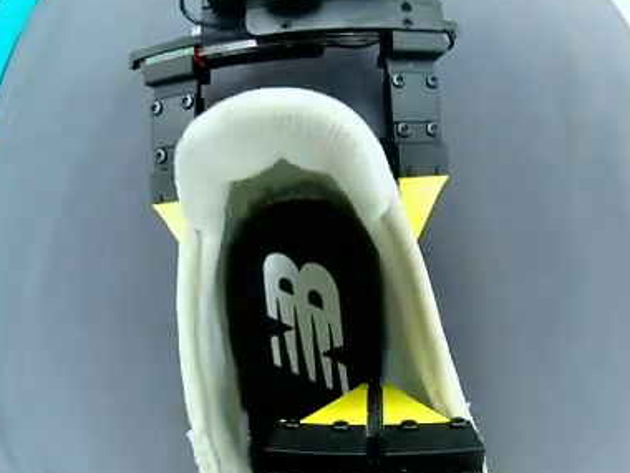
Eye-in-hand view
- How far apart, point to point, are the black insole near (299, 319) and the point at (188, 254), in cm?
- The direct distance between the black insole near (299, 319) and the point at (188, 254) works out to 5.4 cm.
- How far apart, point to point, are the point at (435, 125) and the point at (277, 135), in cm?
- The direct distance between the point at (435, 125) and the point at (277, 135) works out to 8.3 cm.
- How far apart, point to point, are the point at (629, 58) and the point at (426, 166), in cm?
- The direct distance between the point at (629, 58) and the point at (426, 166) works out to 31.9 cm.
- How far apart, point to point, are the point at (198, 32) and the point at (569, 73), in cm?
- The direct distance between the point at (198, 32) and the point at (569, 73) works out to 26.5 cm.
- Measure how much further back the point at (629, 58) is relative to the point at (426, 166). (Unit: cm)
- Relative to the point at (426, 166), the point at (629, 58) is further back by 8.3 cm.
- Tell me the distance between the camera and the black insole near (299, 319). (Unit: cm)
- The distance between the lens and the black insole near (299, 319) is 12.9 cm.
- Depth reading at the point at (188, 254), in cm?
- The depth of the point at (188, 254) is 9.0 cm.
